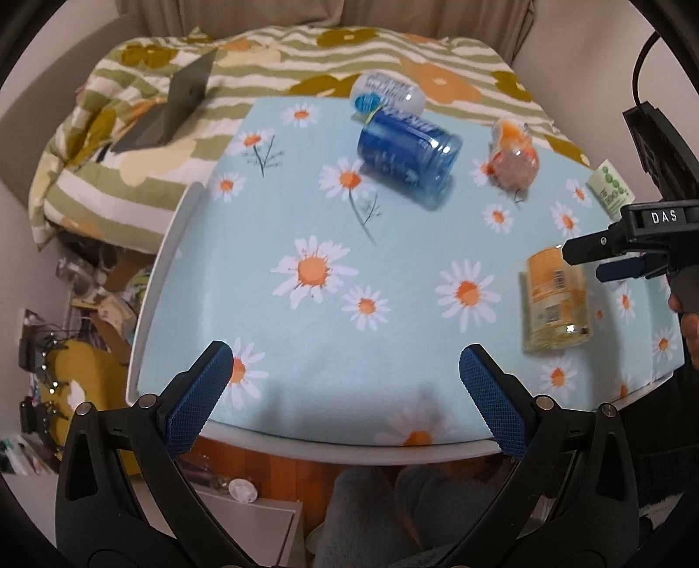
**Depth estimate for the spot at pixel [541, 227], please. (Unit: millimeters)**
About 255 mm from the camera.

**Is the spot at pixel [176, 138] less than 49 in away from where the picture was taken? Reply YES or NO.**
YES.

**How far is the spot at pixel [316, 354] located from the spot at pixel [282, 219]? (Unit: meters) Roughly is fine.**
About 0.12 m, straight-line.

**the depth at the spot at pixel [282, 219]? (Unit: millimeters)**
Its depth is about 236 mm.

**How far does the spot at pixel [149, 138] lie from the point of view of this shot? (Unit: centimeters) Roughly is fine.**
Somewhere near 53 cm.

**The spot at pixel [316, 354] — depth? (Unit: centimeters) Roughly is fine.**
19 cm, roughly.

